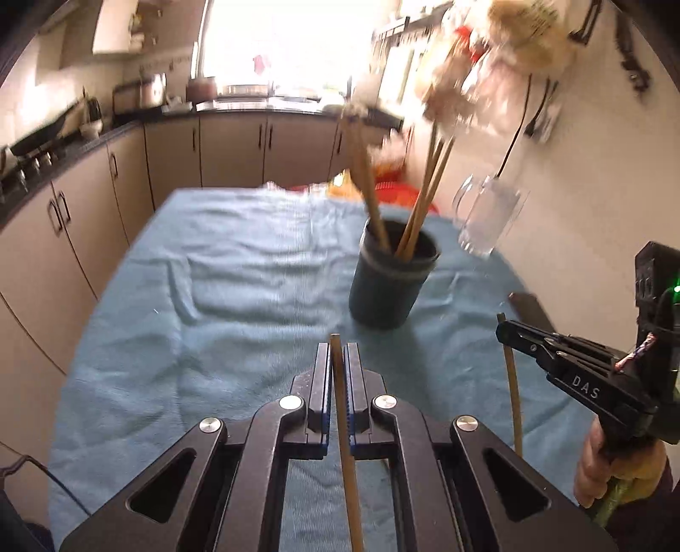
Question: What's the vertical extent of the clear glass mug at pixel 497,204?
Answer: 14.4 cm

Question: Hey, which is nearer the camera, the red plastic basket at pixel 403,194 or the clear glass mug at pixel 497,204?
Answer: the clear glass mug

